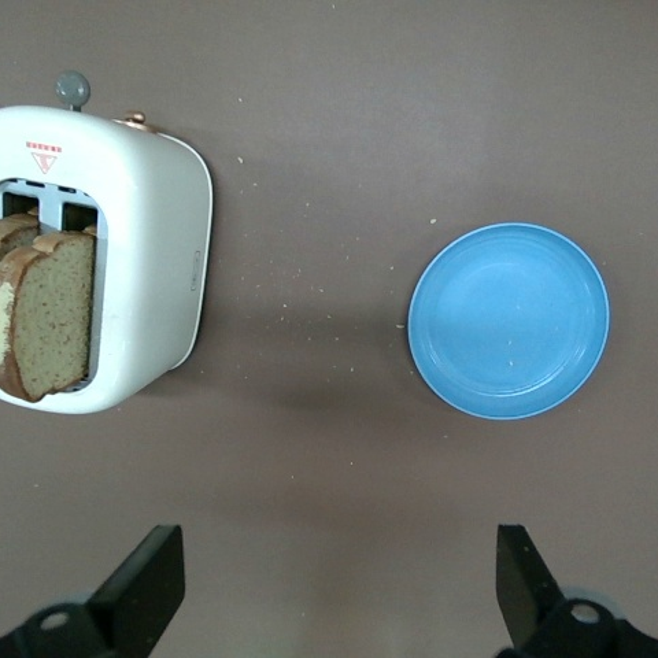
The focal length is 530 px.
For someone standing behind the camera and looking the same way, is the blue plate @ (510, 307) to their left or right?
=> right
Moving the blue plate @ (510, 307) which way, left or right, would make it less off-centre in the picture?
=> left
